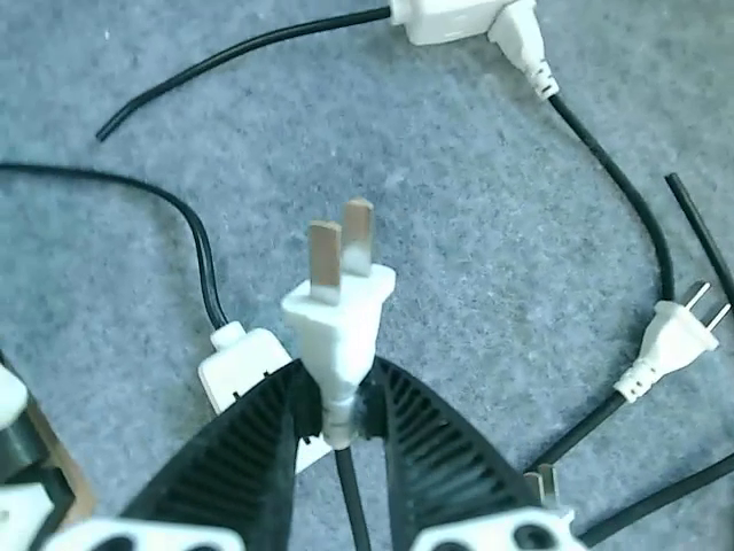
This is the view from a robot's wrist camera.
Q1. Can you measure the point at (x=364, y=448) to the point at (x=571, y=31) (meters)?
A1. approx 0.200 m

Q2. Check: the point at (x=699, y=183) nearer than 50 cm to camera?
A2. yes

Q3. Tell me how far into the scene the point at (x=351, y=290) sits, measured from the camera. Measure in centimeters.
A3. Estimated at 10.1 cm.

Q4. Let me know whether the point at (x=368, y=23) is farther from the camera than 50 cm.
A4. no

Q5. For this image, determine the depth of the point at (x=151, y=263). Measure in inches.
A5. Depth: 7.9 in.

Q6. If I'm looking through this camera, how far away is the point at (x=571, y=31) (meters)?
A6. Close to 0.232 m.

